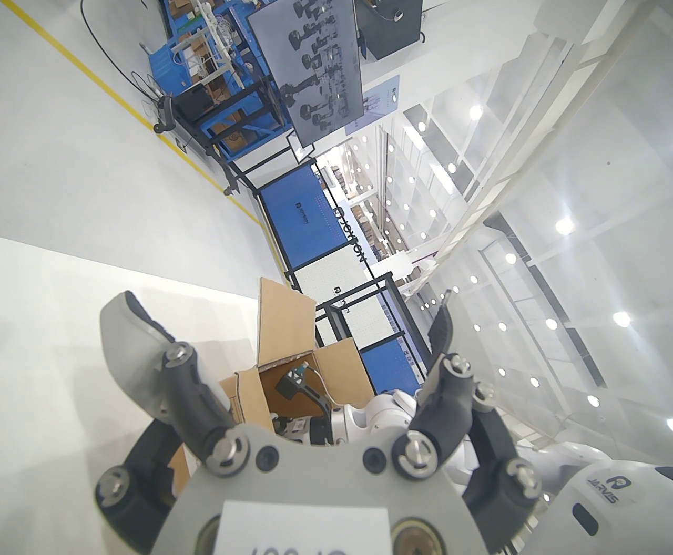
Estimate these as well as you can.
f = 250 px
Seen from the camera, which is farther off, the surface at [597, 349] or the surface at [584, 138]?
the surface at [597, 349]
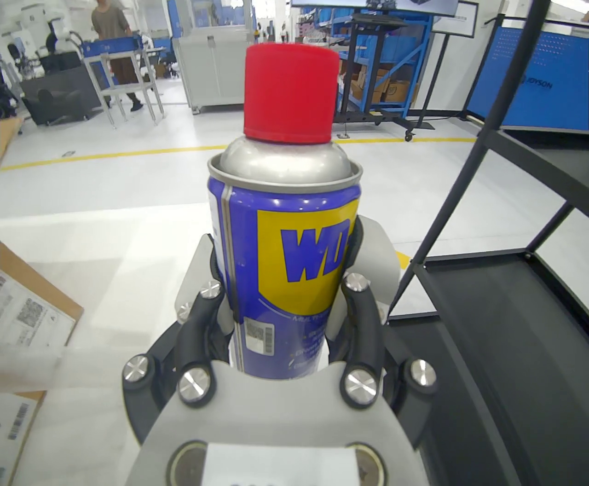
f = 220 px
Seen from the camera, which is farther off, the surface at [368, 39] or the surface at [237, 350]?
the surface at [368, 39]
